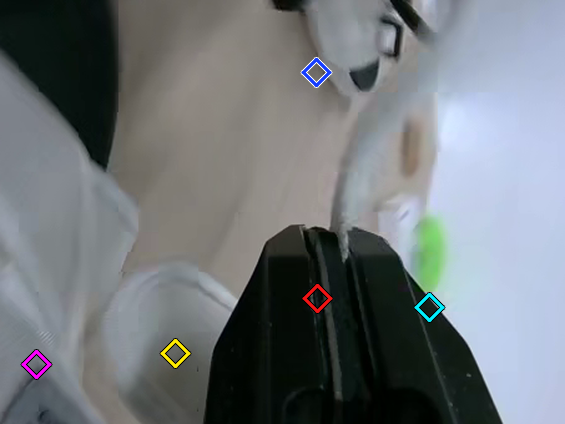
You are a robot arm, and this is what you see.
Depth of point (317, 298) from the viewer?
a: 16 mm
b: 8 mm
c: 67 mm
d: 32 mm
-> c
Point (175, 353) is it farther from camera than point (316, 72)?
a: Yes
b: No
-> b
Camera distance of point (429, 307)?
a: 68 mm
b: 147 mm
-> a
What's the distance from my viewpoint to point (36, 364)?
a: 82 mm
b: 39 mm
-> a
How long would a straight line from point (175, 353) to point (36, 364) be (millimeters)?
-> 26 mm
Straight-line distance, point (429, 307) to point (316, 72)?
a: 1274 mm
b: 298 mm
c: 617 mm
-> b
